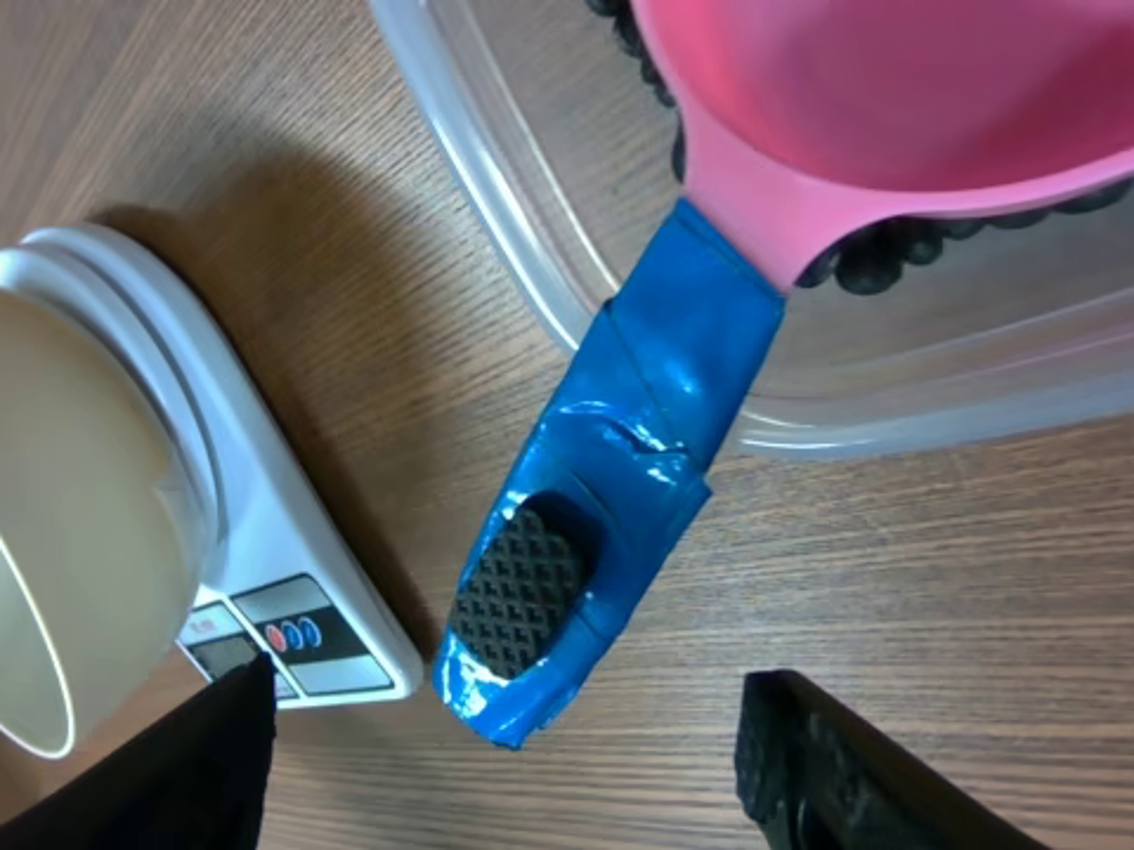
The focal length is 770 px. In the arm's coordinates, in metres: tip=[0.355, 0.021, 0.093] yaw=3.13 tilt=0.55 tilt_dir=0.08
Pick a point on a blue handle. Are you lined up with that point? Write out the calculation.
Blue handle: pixel (646, 404)
Where the gripper would land: (571, 638)
Gap right in the picture ≈ 0.005 m
Gap up in the picture ≈ 0.033 m
Picture right, in the arm's axes = (cos(yaw), sin(yaw)) = (cos(3.13), sin(3.13)) = (-1.000, 0.012)
Picture up, in the arm's axes = (-sin(yaw), cos(yaw)) = (-0.012, -1.000)
Move = gap right * picture right + gap up * picture up = 0.005 * (-1.000, 0.012) + 0.033 * (-0.012, -1.000) = (-0.005, -0.033) m
Target = tip + move = (0.355, 0.021) + (-0.005, -0.033) = (0.350, -0.012) m
Distance to move = sqrt((-0.005)^2 + (-0.033)^2) = 0.033 m
Lined up (within 0.02 m)? 0.033 >= 0.02, so no
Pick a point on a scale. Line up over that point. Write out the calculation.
Scale: pixel (287, 603)
Where the gripper would land: (571, 638)
Gap right in the picture ≈ -0.159 m
Gap up in the picture ≈ -0.120 m (as if seen from straight overhead; perspective puts the point's pixel above the landing spot)
Picture right, in the arm's axes = (cos(yaw), sin(yaw)) = (cos(3.13), sin(3.13)) = (-1.000, 0.012)
Picture up, in the arm's axes = (-sin(yaw), cos(yaw)) = (-0.012, -1.000)
Move = gap right * picture right + gap up * picture up = -0.159 * (-1.000, 0.012) + (-0.120) * (-0.012, -1.000) = (0.160, 0.118) m
Target = tip + move = (0.355, 0.021) + (0.160, 0.118) = (0.515, 0.139) m
Distance to move = sqrt(0.160^2 + 0.118^2) = 0.199 m
Lined up before moving (within 0.02 m)? 0.199 >= 0.02, so no
